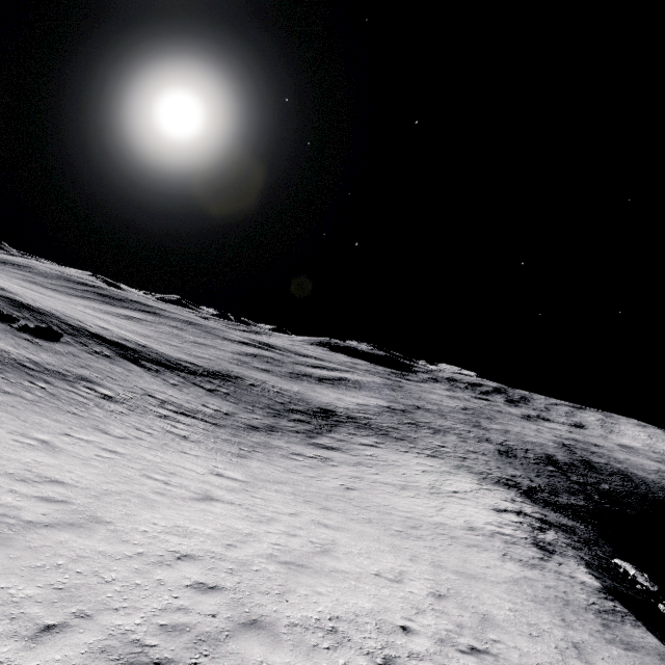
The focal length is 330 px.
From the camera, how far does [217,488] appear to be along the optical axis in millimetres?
12023

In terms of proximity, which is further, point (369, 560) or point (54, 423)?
point (54, 423)

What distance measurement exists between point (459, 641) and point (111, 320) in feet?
202

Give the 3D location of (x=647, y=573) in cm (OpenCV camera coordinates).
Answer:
(2290, 1746, 2414)

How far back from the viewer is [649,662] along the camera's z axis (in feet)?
27.8

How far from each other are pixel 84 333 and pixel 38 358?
43.0 feet

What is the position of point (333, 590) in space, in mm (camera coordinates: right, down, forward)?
(11, 5563, 7164)

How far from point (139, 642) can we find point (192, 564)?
2.32m

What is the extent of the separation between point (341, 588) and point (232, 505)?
4825mm

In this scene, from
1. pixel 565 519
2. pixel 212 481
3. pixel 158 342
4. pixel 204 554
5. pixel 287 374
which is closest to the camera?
pixel 204 554

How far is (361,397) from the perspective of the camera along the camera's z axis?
6072 cm

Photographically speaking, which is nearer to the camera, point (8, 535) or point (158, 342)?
point (8, 535)

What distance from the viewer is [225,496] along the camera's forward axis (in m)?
11.6

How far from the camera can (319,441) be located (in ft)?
94.1

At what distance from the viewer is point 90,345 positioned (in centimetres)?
2958

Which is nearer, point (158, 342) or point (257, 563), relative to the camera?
point (257, 563)

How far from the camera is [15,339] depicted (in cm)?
2206

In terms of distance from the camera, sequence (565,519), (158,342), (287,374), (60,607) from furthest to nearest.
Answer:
(287,374) → (158,342) → (565,519) → (60,607)

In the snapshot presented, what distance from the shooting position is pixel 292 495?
569 inches

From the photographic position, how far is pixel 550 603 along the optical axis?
10.0 meters

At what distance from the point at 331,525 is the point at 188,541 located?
5784 mm

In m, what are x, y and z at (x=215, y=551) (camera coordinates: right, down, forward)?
(-2.57, 4.81, 7.32)

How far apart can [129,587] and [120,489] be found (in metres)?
4.54
